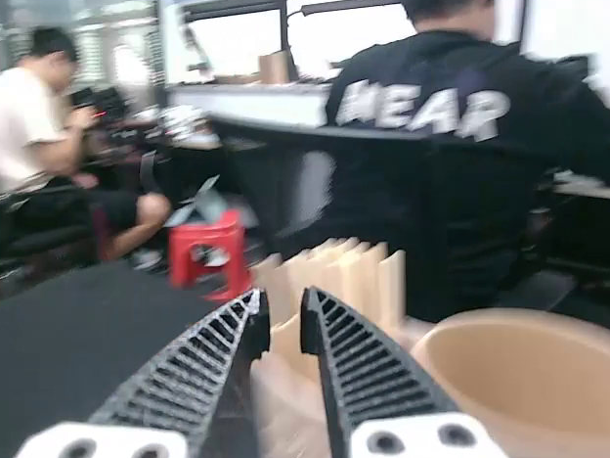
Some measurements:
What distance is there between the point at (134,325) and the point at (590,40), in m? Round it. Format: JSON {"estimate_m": 1.53}
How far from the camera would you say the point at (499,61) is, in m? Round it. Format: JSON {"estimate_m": 0.65}
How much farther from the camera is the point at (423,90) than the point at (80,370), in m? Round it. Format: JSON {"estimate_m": 0.29}
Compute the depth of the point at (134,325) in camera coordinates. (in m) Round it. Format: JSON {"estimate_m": 0.46}
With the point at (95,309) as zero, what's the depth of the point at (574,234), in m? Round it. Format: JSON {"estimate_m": 0.55}
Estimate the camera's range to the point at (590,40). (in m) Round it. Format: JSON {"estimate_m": 1.35}
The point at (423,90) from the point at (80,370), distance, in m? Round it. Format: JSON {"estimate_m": 0.59}
